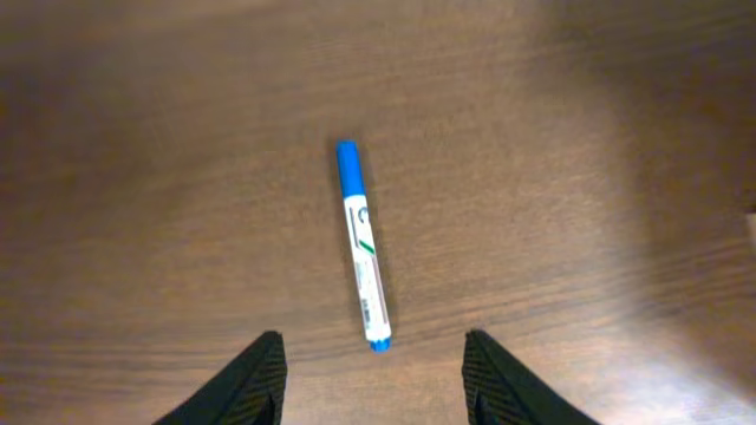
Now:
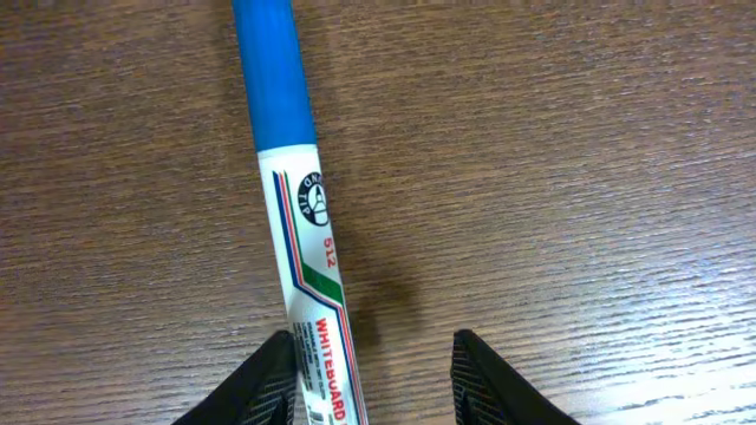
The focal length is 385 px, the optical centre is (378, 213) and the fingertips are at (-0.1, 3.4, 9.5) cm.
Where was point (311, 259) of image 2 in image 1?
[363, 236]
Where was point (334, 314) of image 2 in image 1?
[371, 259]
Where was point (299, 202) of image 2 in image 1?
[358, 216]
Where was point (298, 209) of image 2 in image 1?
[358, 218]
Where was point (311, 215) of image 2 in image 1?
[362, 221]
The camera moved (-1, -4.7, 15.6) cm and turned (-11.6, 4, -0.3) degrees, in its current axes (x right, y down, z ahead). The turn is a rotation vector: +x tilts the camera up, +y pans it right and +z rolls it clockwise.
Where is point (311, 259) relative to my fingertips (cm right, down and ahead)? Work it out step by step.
Same point in image 1: (363, 236)
Lens distortion: small
Without the rotation = (363, 236) rotated by (11.6, -4, 0.3) degrees = (336, 157)
Disparity in y = 157 - 259 = -102 px
Pixels from centre = 157 - 213 = -56 px
Depth = (focal length × move down - pixels from centre × move ahead) / disparity = (385 × (-4.7) - (-56) × 15.6) / (-102) = (-1809.5 - (-873.6)) / (-102) = -935.9 / (-102) = 9.2 cm
Right of the camera = (x - centre x) × depth / focal length = (311 - 378) × 9.2 / 385 = -1.6 cm
Down from the camera = (y - centre y) × depth / focal length = (259 - 213) × 9.2 / 385 = 1.1 cm
From the fingertips = (right, down, depth) - fingertips = (-1.6, 1.1, 9.2) - (-0.1, 3.4, 9.5) = (-1.5, -2.3, -0.3) cm
Is that point where the fingertips would close? no
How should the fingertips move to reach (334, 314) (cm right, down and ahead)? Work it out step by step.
Same point in image 1: (371, 259)
Lens distortion: small
Without the rotation = (371, 259) rotated by (11.6, -4, 0.3) degrees = (344, 181)
Disparity in y = 181 - 314 = -133 px
Pixels from centre = 181 - 213 = -32 px
Depth = (focal length × move down - pixels from centre × move ahead) / disparity = (385 × (-4.7) - (-32) × 15.6) / (-133) = (-1809.5 - (-499.2)) / (-133) = -1310.3 / (-133) = 9.9 cm
Right of the camera = (x - centre x) × depth / focal length = (334 - 378) × 9.9 / 385 = -1.1 cm
Down from the camera = (y - centre y) × depth / focal length = (314 - 213) × 9.9 / 385 = 2.6 cm
From the fingertips = (right, down, depth) - fingertips = (-1.1, 2.6, 9.9) - (-0.1, 3.4, 9.5) = (-1.0, -0.8, 0.4) cm
Is that point where the fingertips would close? maybe
